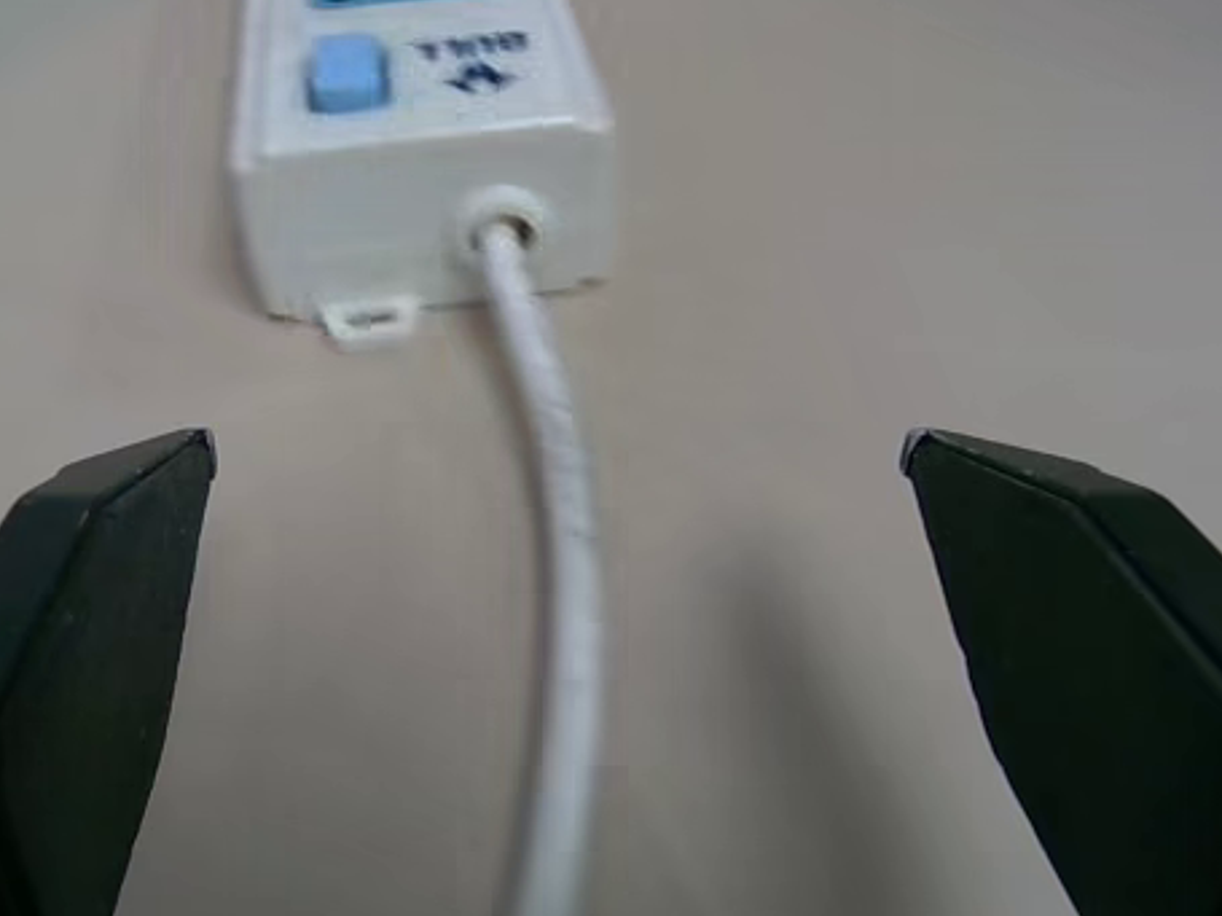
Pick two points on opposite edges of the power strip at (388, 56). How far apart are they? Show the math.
Actual size ≈ 5.5 cm
Edges: (238, 82), (577, 25)
Size in the image = √((577 - 238)² + (82 - 25)²) = 344 px
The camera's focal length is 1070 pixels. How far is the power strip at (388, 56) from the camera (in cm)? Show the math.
Depth = focal length × actual size / size in the image = 1070 × 5.5 / 344 = 17.1 cm
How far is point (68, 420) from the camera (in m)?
0.172
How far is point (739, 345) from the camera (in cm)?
17.1
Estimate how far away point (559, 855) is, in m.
0.113
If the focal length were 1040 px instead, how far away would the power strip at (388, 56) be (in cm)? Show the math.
Depth = focal length × actual size / size in the image = 1040 × 5.5 / 344 = 16.6 cm
